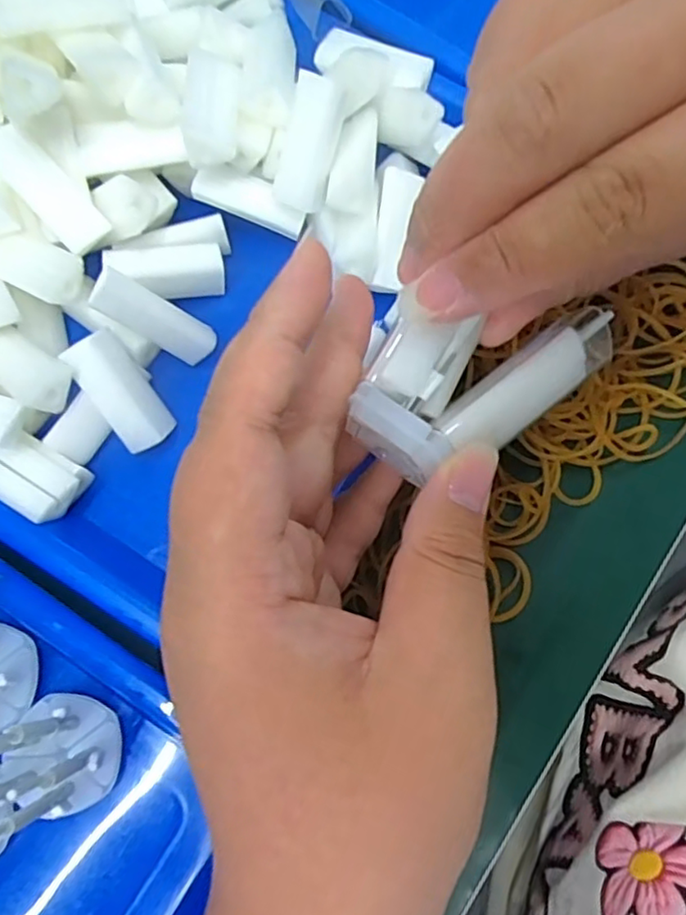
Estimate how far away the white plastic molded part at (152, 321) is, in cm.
23.7
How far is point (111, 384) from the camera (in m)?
0.228
